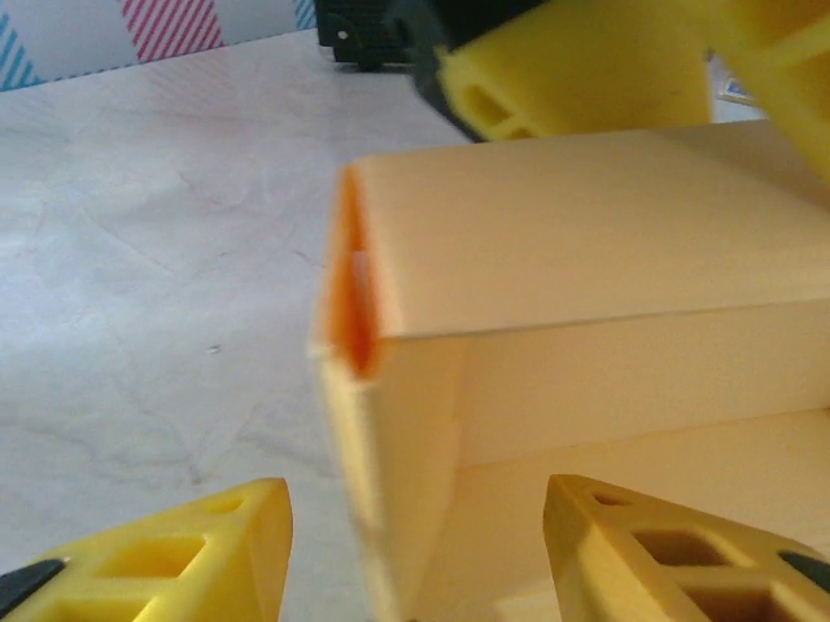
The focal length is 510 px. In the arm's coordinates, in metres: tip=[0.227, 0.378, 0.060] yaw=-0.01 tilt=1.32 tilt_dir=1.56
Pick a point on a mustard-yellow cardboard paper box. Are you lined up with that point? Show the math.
Mustard-yellow cardboard paper box: pixel (601, 305)
Spot straight below the gripper: (417, 504)
Gap right in the image ≈ 0.021 m
Gap up in the image ≈ -0.004 m
Image right, in the arm's axes = (cos(yaw), sin(yaw)) = (cos(-0.01), sin(-0.01)) = (1.000, -0.010)
Image up, in the arm's axes = (-sin(yaw), cos(yaw)) = (0.010, 1.000)
Move = gap right * image right + gap up * image up = 0.021 * (1.000, -0.010) + (-0.004) * (0.010, 1.000) = (0.021, -0.004) m
New position = tip + move = (0.227, 0.378) + (0.021, -0.004) = (0.248, 0.374) m
Distance to move = sqrt(0.021^2 + (-0.004)^2) = 0.021 m
Lined up (within 0.02 m)? 0.021 >= 0.02, so no
